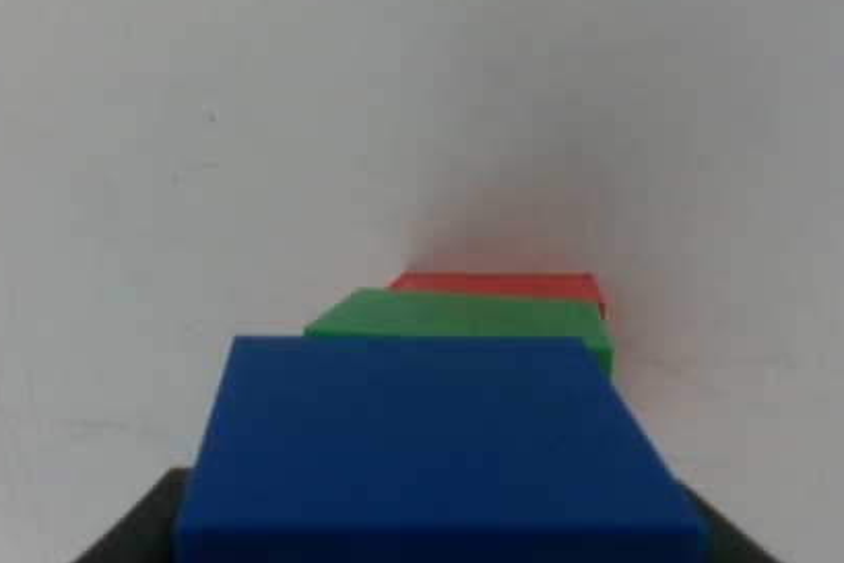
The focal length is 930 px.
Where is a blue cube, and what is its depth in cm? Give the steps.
Location: (438, 514)
Opposite edges: (184, 501), (688, 501)
Size in the image = 688 - 184 = 504 px
Actual size ≈ 5.4 cm
Depth = focal length · actual size / size in the image = 930 · 5.4 / 504 = 10.0 cm
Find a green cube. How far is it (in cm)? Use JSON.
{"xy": [378, 312], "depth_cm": 20.4}
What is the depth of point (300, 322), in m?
0.252
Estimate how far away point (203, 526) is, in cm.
9.1
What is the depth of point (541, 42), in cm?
22.8
